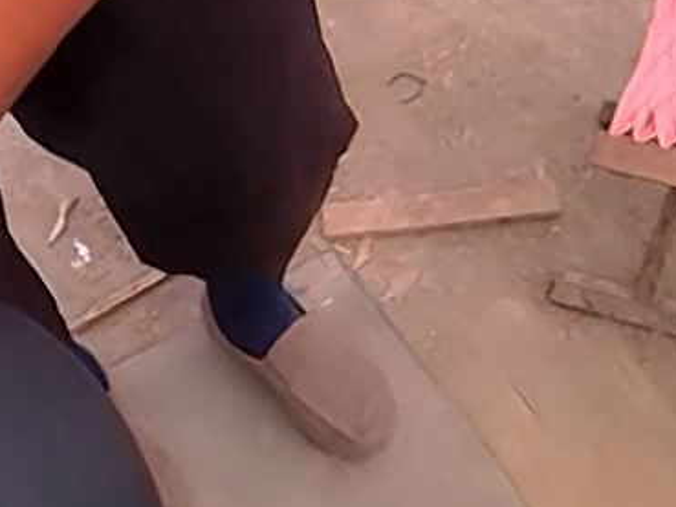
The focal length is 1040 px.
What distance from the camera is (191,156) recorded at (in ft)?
2.104

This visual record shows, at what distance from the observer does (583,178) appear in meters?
1.147

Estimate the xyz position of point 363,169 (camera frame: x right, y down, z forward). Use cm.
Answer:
(3.0, -9.0, 113.9)

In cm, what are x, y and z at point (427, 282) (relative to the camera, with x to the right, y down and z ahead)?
(9.7, 3.3, 109.1)

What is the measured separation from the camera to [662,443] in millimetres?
993

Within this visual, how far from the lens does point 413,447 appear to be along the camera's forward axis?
1.009 meters

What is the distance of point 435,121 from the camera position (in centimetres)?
118.7

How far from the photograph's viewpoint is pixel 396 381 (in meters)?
1.035

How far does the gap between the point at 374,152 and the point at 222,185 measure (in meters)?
0.518

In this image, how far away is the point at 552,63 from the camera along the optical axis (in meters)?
1.197

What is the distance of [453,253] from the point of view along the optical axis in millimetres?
1104

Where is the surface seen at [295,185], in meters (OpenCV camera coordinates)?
(-0.026, -0.043, 0.690)

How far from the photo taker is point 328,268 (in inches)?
43.54

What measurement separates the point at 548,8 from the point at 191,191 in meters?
0.721
